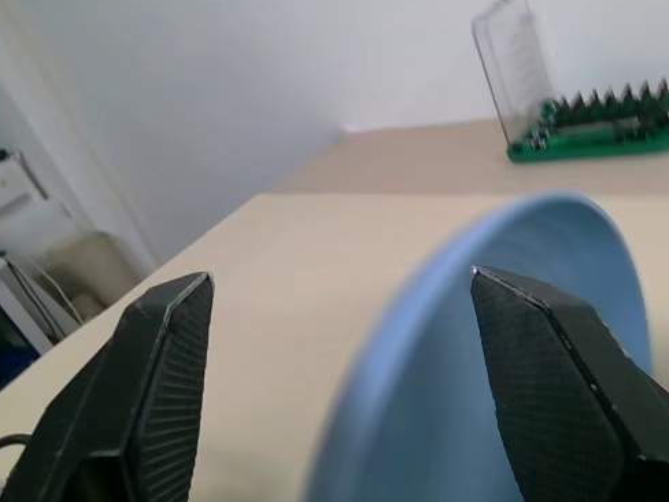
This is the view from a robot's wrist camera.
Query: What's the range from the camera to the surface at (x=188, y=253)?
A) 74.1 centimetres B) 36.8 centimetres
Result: A) 74.1 centimetres
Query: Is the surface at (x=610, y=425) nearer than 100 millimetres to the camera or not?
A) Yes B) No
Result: A) Yes
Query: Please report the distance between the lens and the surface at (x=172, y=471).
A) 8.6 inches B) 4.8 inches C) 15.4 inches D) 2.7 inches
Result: D) 2.7 inches
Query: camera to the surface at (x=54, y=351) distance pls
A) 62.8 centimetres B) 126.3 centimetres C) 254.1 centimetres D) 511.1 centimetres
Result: A) 62.8 centimetres
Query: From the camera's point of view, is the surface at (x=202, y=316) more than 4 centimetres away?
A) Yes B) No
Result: A) Yes
